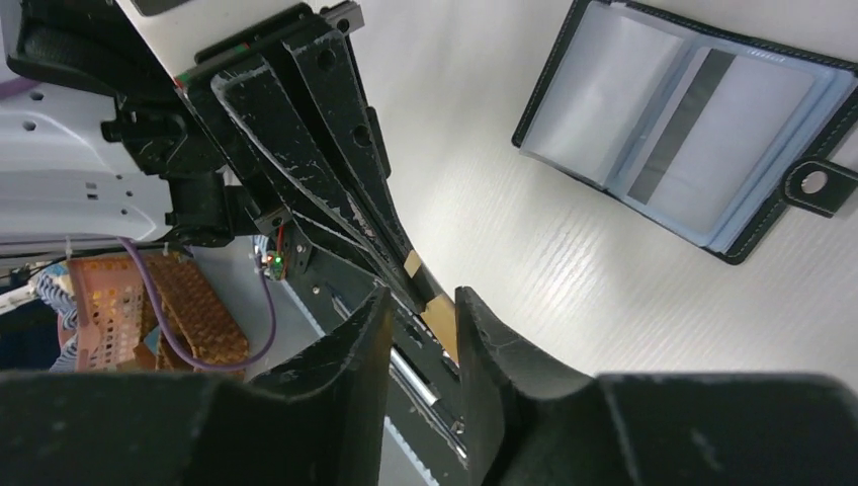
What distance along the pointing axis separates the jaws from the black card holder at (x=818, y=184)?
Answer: around 5.4 cm
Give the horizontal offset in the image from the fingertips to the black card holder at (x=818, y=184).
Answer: 16.7 cm right
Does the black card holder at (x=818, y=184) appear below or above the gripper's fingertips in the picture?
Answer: above
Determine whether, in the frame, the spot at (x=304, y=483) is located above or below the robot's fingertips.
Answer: below
